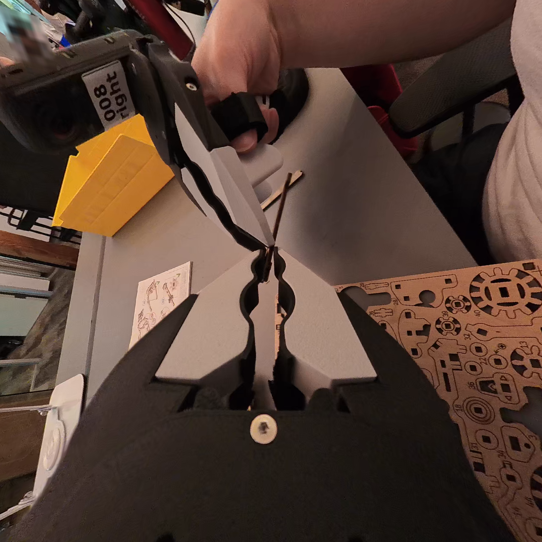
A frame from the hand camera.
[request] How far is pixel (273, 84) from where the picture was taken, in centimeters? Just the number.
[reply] 19.5
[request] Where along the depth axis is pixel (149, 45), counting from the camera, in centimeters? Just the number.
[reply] 13.3
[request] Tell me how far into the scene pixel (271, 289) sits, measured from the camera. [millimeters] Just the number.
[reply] 233
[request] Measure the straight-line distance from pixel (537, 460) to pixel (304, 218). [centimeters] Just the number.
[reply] 21.3
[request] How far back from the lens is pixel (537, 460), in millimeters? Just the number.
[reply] 111
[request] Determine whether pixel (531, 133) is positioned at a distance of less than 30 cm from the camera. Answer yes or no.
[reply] yes
